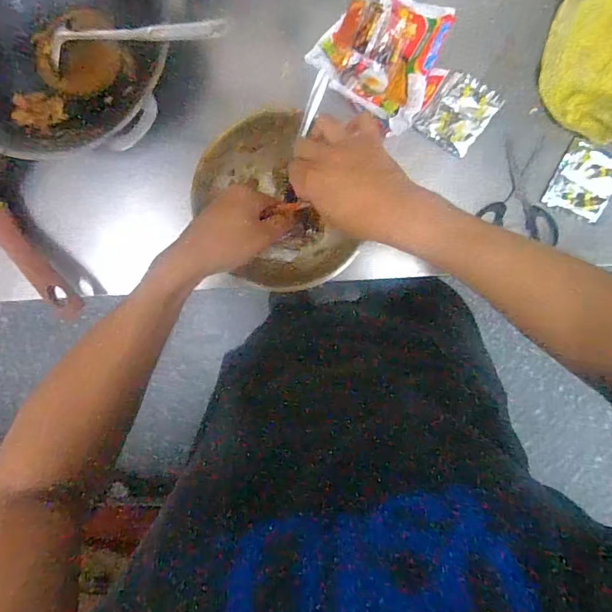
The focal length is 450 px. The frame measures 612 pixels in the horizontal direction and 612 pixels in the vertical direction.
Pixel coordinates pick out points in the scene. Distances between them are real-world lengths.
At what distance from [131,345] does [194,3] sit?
1.487 ft

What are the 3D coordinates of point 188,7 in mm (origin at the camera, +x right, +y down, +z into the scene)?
(-152, -388, 543)

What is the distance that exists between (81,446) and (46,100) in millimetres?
414

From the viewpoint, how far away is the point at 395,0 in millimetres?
487

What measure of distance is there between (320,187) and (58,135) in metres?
0.372

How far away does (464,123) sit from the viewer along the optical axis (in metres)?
0.520

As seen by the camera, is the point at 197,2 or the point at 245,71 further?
the point at 245,71

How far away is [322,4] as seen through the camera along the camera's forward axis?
1.806 ft

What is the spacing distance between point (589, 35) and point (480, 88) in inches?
5.26

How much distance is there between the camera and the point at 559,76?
0.505m

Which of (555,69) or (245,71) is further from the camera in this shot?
(245,71)

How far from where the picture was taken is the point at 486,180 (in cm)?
53.5

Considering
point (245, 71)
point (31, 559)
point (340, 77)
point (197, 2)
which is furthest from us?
point (245, 71)

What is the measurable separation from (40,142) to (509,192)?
566 millimetres

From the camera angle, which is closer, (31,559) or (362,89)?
(31,559)

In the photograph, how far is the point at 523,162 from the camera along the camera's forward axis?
0.524m

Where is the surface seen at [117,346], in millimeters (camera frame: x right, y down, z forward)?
(-151, 29, 366)

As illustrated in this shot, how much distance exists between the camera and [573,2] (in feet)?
1.609

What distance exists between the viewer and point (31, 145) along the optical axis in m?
0.521

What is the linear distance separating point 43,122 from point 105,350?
0.340 metres

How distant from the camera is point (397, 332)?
435 millimetres

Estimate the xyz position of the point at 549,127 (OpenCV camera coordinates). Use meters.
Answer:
(0.281, -0.209, 0.509)

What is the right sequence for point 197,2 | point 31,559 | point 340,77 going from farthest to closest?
point 197,2
point 340,77
point 31,559
